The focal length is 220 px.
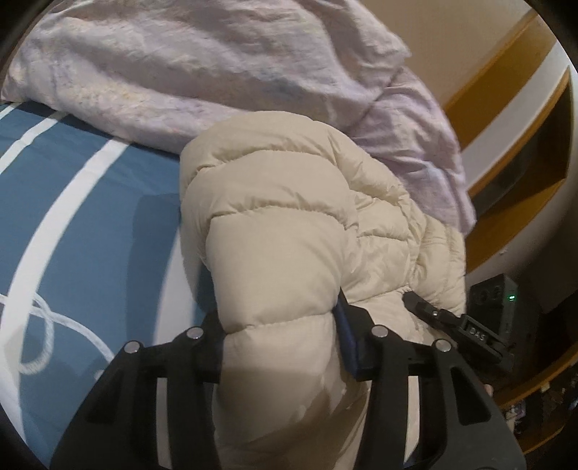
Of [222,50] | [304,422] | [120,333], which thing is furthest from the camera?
[222,50]

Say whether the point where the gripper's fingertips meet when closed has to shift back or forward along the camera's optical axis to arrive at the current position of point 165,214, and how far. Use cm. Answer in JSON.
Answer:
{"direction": "forward", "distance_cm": 6.2}

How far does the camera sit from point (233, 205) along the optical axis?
11.2cm

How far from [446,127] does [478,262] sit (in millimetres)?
1387

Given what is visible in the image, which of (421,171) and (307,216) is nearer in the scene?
(307,216)

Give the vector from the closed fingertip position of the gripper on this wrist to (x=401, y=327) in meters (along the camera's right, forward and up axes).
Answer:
(0.085, 0.010, -0.033)

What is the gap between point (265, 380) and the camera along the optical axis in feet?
0.247

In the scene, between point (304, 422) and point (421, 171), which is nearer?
point (304, 422)

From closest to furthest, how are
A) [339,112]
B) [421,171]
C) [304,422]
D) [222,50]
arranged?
[304,422] < [222,50] < [339,112] < [421,171]

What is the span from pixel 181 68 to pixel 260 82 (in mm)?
97

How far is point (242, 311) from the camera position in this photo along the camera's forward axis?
87 millimetres

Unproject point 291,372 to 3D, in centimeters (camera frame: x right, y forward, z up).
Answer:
(0.1, 7.8, -5.5)

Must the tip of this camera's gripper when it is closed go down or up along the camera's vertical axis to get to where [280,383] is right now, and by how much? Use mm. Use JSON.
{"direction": "down", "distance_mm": 24}

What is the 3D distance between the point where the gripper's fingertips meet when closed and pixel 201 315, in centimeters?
8.1

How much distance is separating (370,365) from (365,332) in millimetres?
17

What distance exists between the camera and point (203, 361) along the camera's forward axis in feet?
0.228

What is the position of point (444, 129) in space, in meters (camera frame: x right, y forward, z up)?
(0.287, 0.298, 0.194)

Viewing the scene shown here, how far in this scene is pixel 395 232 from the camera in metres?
0.187

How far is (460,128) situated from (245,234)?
614mm

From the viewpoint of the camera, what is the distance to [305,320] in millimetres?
93

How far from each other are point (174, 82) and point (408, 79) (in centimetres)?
37.9

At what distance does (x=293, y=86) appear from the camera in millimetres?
227

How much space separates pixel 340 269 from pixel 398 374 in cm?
6.8

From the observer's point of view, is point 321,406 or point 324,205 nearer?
point 321,406

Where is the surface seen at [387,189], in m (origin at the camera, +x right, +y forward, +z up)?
(0.092, 0.190, 0.044)

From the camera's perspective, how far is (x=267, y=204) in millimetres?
114

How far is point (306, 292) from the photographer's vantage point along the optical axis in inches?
3.79
